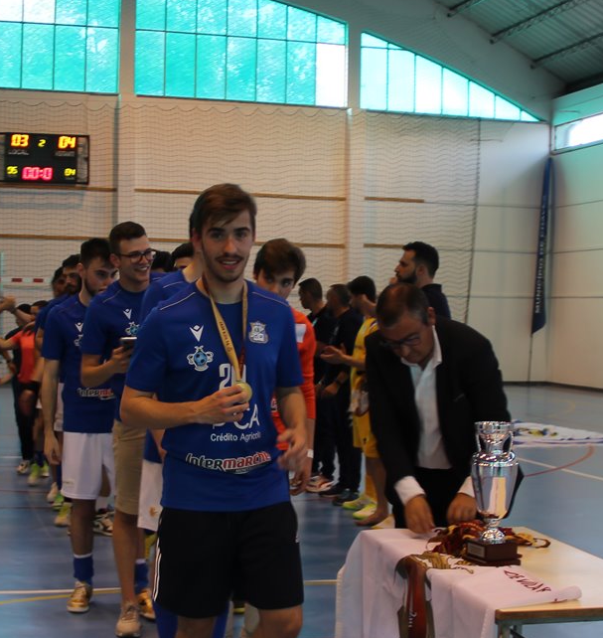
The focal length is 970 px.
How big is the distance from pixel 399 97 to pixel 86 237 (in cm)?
832

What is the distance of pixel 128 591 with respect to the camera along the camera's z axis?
462cm

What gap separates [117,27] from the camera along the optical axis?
21.8 m

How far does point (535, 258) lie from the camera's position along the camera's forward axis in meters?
25.4

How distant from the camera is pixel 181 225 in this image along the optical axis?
72.8ft

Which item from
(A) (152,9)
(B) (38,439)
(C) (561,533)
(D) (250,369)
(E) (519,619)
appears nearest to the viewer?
(E) (519,619)

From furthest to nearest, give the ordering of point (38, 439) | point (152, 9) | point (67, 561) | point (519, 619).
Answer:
1. point (152, 9)
2. point (38, 439)
3. point (67, 561)
4. point (519, 619)

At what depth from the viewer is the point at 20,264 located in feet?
69.9

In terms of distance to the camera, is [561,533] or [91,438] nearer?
[91,438]

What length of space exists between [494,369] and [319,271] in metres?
19.3

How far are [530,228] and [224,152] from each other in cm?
829

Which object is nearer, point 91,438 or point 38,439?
point 91,438

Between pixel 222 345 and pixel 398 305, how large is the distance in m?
0.76

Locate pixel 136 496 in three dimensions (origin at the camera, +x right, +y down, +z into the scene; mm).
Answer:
(-784, 842, 4573)

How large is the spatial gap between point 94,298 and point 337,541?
314cm

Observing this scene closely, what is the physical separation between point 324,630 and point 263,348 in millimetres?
2252

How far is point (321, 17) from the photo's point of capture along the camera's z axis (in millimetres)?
23110

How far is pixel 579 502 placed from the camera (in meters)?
8.52

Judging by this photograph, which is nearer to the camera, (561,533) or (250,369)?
(250,369)

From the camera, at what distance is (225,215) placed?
3.00m

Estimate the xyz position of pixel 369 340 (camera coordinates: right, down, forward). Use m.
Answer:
(0.26, 0.08, 3.82)

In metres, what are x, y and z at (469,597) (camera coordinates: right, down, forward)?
(0.48, 0.79, 2.74)

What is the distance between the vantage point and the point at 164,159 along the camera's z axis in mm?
22245
